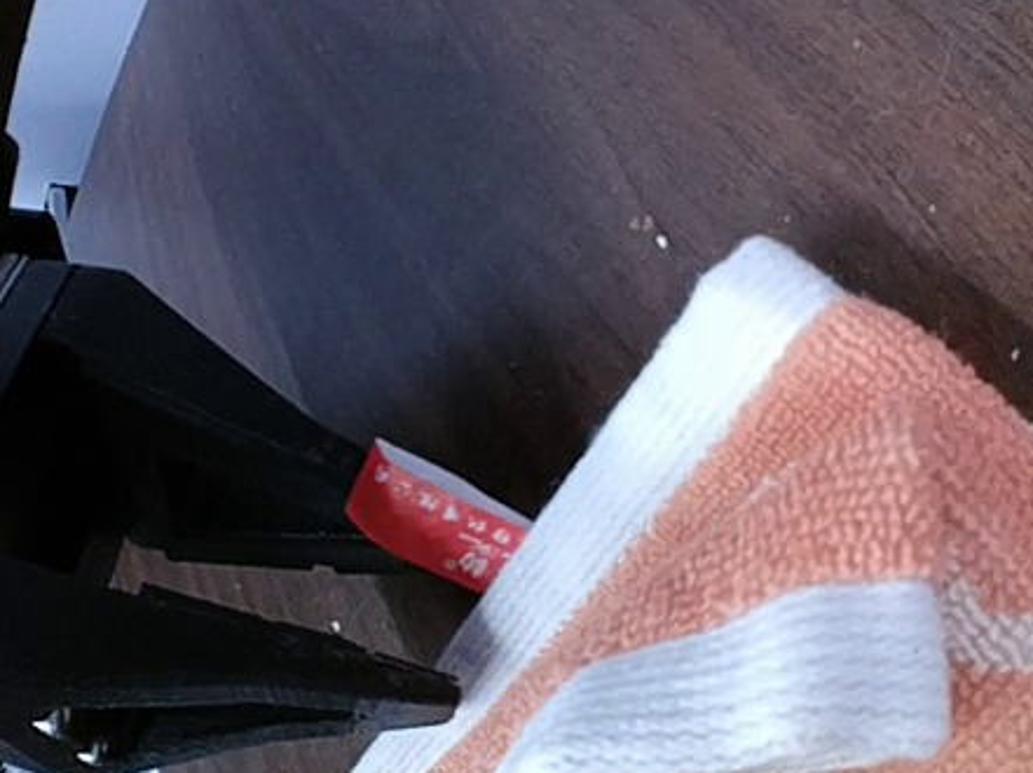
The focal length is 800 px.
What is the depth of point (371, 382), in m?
0.17
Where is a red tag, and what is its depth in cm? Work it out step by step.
Location: (422, 511)
Opposite edges: (359, 482), (508, 556)
Size in pixels = √((508 − 359)² + (556 − 482)²) = 166 px
Actual size ≈ 2.5 cm
Depth = focal length × actual size ÷ size in pixels = 800 × 2.5 ÷ 166 = 12.0 cm
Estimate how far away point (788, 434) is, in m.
0.08
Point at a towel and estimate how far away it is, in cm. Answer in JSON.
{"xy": [874, 708], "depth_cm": 5.2}
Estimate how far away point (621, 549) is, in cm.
10.0
